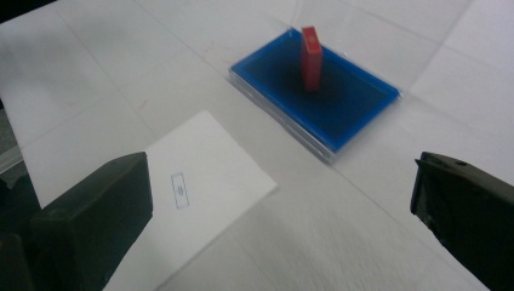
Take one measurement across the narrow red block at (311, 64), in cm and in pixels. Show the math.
Real size ≈ 5.1 cm
Opposite edges: (311, 27), (311, 91)
Size in pixels = 91 − 27 = 64 px
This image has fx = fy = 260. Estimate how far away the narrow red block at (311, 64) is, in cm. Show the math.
Distance = focal length × real size / size in pixels = 260 × 5.1 / 64 = 20.7 cm
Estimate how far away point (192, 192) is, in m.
0.211
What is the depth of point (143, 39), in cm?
32.4
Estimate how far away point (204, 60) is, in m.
0.293
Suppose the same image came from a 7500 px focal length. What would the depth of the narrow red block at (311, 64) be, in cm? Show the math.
Distance = focal length × real size / size in pixels = 7500 × 5.1 / 64 = 597.7 cm
